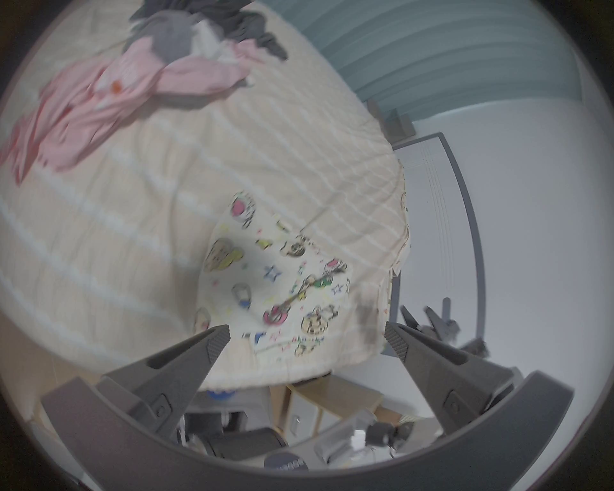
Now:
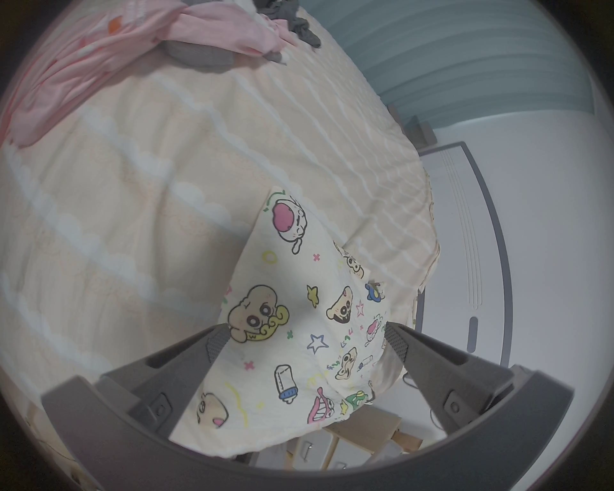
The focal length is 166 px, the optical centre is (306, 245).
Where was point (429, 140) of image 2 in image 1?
[408, 132]
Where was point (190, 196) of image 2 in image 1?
[188, 200]
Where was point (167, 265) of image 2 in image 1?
[177, 240]
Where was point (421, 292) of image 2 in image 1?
[396, 275]
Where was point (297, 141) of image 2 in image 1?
[261, 154]
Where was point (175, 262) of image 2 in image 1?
[181, 238]
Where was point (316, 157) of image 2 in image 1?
[276, 164]
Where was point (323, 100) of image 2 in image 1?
[287, 112]
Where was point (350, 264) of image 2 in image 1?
[305, 242]
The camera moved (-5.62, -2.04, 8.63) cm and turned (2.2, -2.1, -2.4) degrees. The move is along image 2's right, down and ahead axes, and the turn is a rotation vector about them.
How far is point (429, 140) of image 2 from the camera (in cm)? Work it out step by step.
In image 1: (408, 132)
Lens distortion: too large to triangulate
Depth by eye ≈ 96.6 cm
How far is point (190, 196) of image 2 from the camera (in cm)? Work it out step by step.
In image 1: (188, 200)
Lens distortion: too large to triangulate
Depth by eye ≈ 11.4 cm
